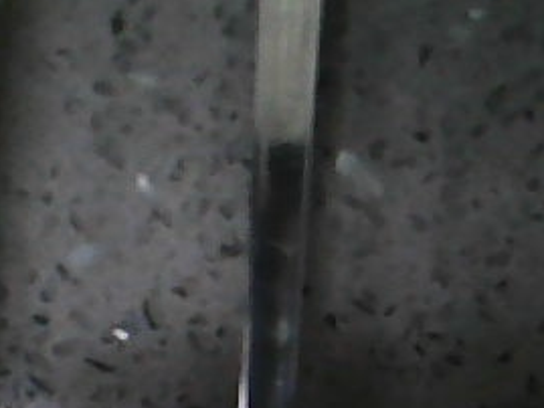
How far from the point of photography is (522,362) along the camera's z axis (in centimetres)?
13.0

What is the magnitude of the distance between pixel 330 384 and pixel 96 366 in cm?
3.1

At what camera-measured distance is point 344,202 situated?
0.428ft

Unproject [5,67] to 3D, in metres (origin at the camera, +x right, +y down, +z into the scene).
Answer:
(-0.035, -0.018, 0.130)

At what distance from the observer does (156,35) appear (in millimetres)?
130

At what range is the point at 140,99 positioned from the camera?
0.426ft

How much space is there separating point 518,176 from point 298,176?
2.9 cm

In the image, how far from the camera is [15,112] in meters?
0.129

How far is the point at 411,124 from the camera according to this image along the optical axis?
0.430ft

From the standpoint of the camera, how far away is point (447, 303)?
13.0 cm

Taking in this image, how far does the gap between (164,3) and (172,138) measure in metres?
0.017

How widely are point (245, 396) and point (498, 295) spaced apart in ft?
0.117

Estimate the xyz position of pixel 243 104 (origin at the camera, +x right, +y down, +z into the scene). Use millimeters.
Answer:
(-4, -13, 130)

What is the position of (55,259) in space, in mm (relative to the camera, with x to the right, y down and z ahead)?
(-28, 7, 129)

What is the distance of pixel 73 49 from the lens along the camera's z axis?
0.130m

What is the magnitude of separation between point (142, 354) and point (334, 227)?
0.099ft

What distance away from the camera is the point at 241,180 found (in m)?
0.130

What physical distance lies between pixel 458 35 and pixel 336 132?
20mm
